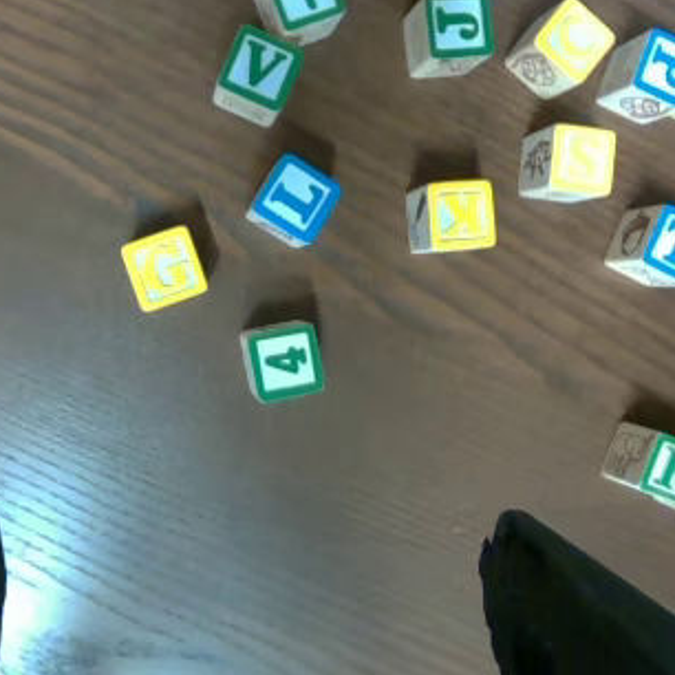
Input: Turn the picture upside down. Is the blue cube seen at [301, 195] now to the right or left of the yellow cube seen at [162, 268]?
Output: Left
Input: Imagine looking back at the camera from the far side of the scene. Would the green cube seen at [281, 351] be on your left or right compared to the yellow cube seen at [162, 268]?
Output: Left
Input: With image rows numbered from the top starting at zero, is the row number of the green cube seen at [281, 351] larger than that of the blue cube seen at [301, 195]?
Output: Yes
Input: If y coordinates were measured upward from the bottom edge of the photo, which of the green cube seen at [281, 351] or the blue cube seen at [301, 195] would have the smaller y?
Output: The green cube
